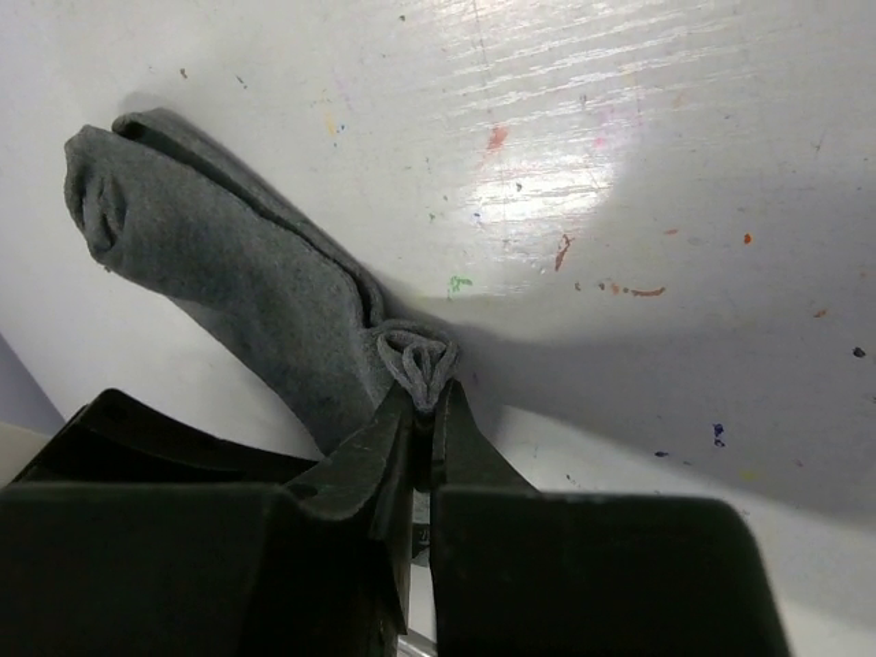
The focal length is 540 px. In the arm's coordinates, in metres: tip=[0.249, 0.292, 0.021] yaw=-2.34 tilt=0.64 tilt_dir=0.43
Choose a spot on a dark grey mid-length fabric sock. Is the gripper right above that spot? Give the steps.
Dark grey mid-length fabric sock: at (169, 211)
Spot straight below the gripper: (451, 371)
Error right in the picture: about -0.087 m
Error up in the picture: about 0.035 m
Picture right, in the arm's axes = (cos(yaw), sin(yaw)) = (cos(-2.34), sin(-2.34)) = (-0.696, -0.718)
Picture up, in the arm's axes = (-sin(yaw), cos(yaw)) = (0.718, -0.696)
Move = error right * picture right + error up * picture up = -0.087 * (-0.696, -0.718) + 0.035 * (0.718, -0.696) = (0.086, 0.038) m
Target = tip + move = (0.249, 0.292) + (0.086, 0.038) = (0.335, 0.330) m
Length of the move = sqrt(0.086^2 + 0.038^2) = 0.094 m
Lined up (within 0.02 m)? 0.094 >= 0.02, so no
